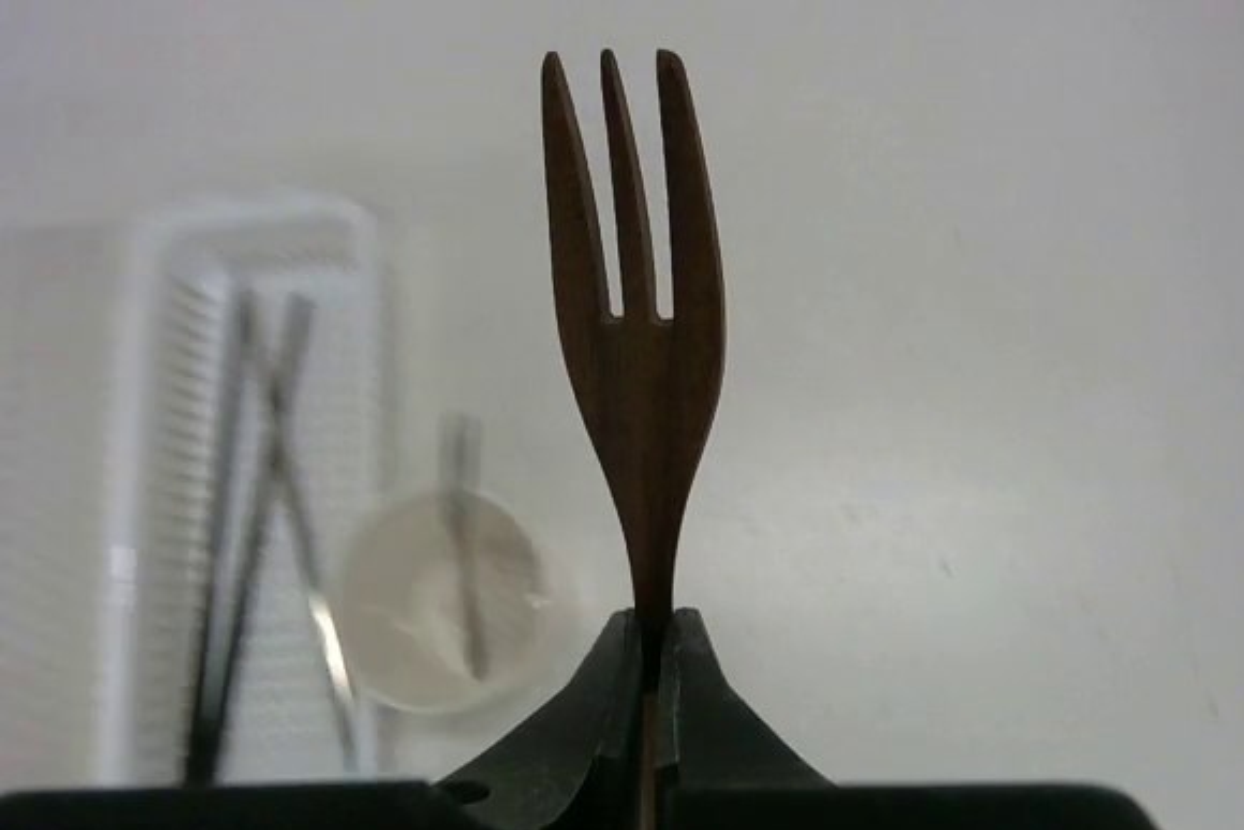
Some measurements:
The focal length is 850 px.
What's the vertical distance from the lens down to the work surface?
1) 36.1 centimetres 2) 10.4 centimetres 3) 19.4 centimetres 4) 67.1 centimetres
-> 1
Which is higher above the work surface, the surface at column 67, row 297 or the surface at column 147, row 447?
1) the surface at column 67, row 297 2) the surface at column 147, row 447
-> 2
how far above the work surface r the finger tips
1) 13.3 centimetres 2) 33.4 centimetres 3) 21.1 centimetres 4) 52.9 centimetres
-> 3
